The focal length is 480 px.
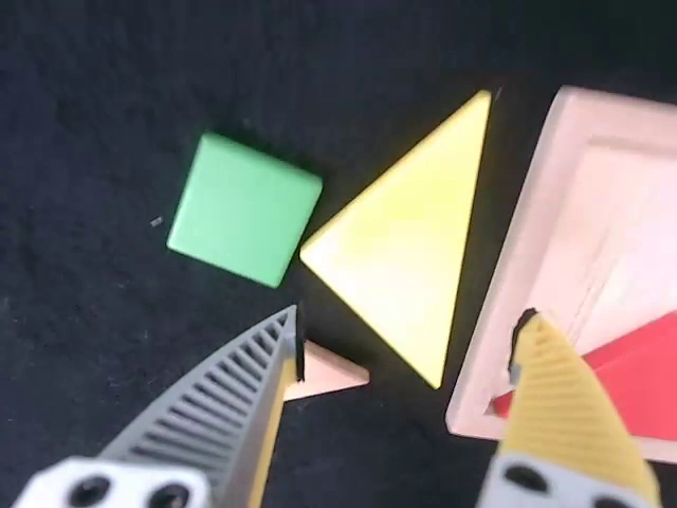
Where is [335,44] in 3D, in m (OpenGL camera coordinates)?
(0.002, 0.051, -0.121)

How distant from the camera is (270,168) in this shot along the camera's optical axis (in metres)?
0.132

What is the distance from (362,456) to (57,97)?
0.155 meters

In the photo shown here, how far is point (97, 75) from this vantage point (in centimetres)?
12.4

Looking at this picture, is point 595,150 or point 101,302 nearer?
point 595,150

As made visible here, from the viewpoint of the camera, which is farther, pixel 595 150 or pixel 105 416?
pixel 105 416

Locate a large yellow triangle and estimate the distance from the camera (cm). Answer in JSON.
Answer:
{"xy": [407, 270], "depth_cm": 14.9}

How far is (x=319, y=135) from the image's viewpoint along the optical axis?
13.1 cm

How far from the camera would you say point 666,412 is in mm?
170

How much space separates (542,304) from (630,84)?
66 millimetres

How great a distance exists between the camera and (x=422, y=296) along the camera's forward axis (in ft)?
0.502

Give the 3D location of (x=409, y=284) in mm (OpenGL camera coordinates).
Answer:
(26, -11, -151)

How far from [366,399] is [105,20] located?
139 mm

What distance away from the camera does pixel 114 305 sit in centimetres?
15.4

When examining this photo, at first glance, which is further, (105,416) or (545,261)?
(105,416)

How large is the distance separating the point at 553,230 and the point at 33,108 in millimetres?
147

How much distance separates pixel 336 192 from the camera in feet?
0.455

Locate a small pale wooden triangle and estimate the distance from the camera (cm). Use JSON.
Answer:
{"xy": [328, 373], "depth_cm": 16.3}

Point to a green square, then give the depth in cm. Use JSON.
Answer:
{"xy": [243, 209], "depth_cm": 13.6}

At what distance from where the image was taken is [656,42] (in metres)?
0.120
